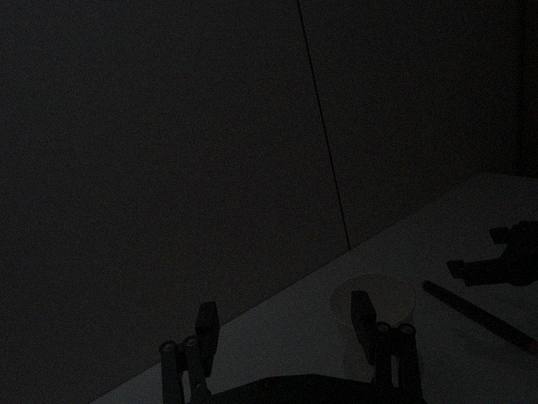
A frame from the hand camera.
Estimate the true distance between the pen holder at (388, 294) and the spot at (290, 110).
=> Roughly 304 mm.
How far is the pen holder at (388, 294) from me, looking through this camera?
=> I'd estimate 352 mm.
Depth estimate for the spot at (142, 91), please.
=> Around 413 mm.
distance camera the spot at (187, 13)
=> Maybe 416 mm.
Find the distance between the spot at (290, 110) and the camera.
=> 515 mm from the camera.
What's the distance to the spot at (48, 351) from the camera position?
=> Close to 425 mm.
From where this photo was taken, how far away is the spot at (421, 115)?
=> I'd estimate 653 mm.
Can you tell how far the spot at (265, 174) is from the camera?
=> Depth: 519 mm.
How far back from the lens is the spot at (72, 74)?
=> I'd say 375 mm.
